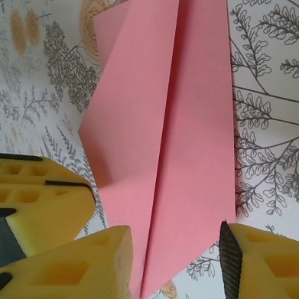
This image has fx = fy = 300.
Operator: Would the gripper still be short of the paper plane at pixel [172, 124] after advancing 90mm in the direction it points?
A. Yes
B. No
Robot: B
